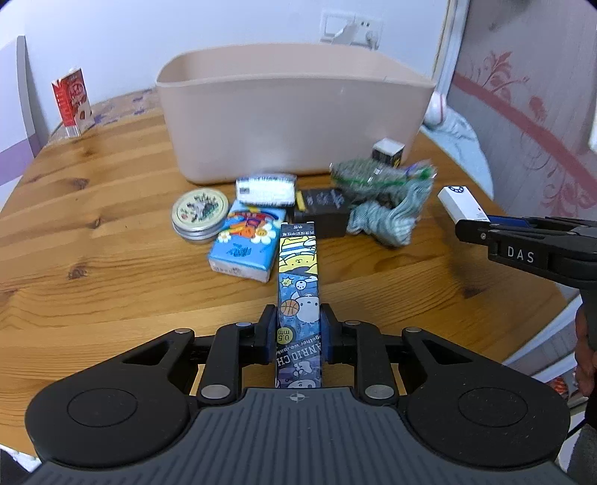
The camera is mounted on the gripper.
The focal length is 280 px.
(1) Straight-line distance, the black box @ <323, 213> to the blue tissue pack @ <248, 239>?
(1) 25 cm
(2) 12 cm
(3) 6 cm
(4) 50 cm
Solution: (3)
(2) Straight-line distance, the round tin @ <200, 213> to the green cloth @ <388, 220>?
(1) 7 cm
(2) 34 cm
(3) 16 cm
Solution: (3)
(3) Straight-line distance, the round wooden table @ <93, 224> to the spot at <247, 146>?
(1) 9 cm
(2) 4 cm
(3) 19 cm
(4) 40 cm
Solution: (3)
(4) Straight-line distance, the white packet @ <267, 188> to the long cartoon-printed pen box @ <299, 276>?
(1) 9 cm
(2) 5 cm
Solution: (1)
